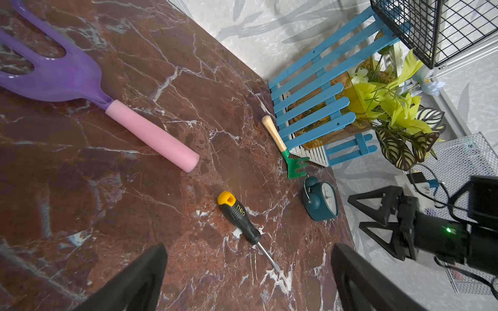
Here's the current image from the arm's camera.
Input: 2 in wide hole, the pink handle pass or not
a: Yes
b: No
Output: a: Yes
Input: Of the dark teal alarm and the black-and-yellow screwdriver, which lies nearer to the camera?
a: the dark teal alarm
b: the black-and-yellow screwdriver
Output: b: the black-and-yellow screwdriver
